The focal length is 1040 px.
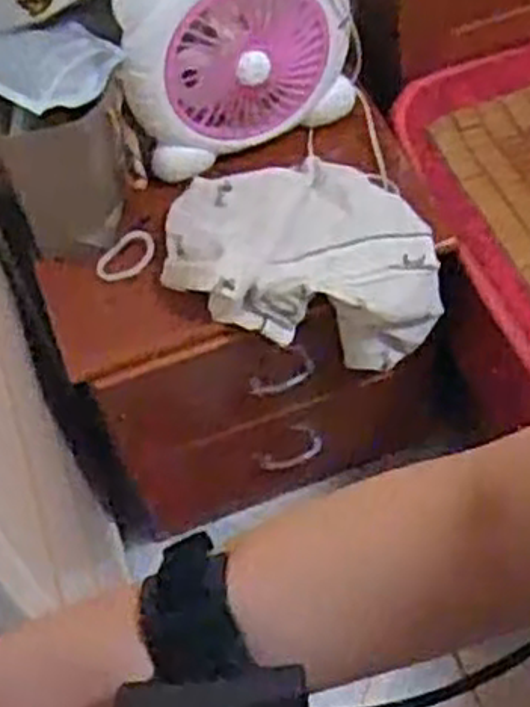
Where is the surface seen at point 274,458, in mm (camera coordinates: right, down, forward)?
(12, 137, 1354)

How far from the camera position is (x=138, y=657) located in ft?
1.343

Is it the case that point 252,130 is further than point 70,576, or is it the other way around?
point 70,576

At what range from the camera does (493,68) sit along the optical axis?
1.359m

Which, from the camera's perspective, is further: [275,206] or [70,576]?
[70,576]

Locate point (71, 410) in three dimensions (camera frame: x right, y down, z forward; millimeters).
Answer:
(-242, 71, 1314)

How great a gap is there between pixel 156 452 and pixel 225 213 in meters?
0.359

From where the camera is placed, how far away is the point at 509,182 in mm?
1172

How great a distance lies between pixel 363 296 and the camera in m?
1.082

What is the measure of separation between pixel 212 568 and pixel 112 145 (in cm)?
73.6

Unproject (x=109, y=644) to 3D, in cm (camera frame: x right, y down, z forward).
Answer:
(-6.2, 11.6, 41.6)

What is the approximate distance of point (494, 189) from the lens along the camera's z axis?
1.166 meters

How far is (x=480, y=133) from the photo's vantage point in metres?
1.224

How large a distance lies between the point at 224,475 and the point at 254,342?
301mm

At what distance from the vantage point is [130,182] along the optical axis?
1.142 m

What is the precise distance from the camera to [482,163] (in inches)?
46.49

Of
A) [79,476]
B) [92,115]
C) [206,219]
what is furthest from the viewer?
[79,476]

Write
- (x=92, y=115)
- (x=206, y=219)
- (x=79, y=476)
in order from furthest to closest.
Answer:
1. (x=79, y=476)
2. (x=206, y=219)
3. (x=92, y=115)

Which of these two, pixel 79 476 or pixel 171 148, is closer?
pixel 171 148

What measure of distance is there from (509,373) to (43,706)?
96.6 centimetres

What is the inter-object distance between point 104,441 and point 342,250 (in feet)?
1.425

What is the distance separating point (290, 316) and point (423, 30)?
18.36 inches

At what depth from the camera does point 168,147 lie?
1203mm
